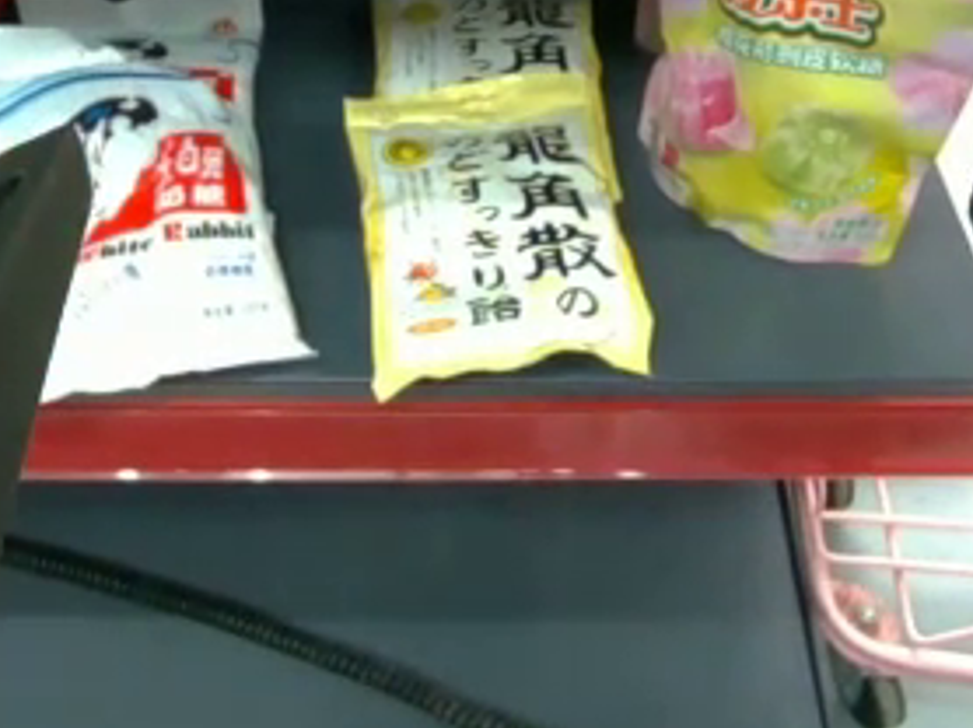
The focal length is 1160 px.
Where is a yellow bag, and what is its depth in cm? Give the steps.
Position in the image: (505, 281)
Edge pixels: (367, 247), (618, 220)
Span in the image = √((618 − 367)² + (247 − 220)²) = 252 px
Real span ≈ 12.1 cm
Distance from the camera = focal length × real span ÷ span in the image = 1160 × 12.1 ÷ 252 = 55.7 cm
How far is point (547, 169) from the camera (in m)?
0.573
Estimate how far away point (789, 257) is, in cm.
57.0
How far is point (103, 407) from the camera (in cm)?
50.2
